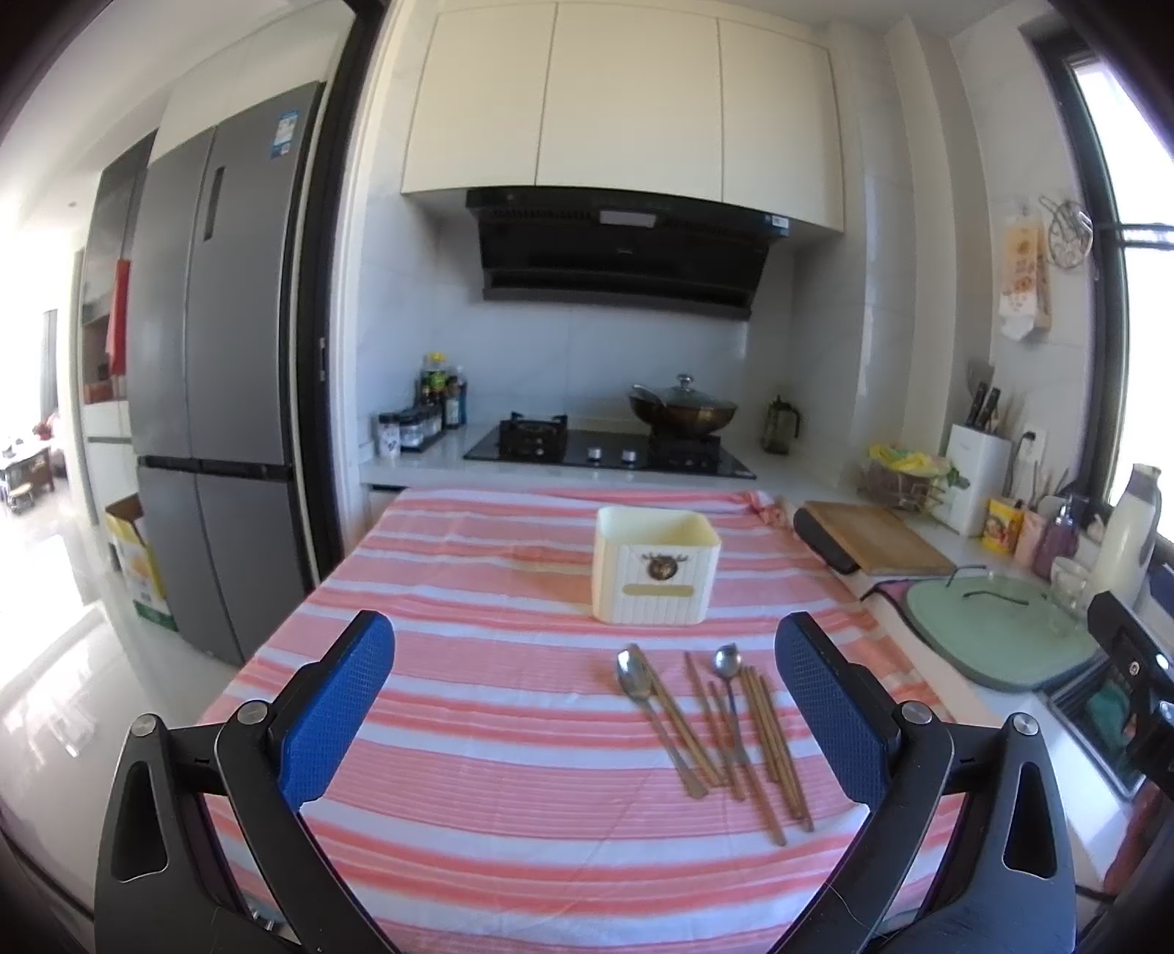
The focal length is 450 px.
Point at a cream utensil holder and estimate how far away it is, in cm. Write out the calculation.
Position in the image: (654, 568)
Opposite edges: (593, 562), (715, 571)
Size in pixels = √((715 - 593)² + (571 - 562)²) = 122 px
True size ≈ 16.0 cm
Distance = focal length × true size / size in pixels = 450 × 16.0 / 122 = 59.0 cm
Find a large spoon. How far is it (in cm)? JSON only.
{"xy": [633, 677], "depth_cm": 46.5}
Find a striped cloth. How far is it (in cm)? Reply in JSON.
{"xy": [503, 803], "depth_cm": 31.3}
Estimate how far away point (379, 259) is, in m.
0.962
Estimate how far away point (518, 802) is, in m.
0.316
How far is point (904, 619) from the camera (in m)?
0.486
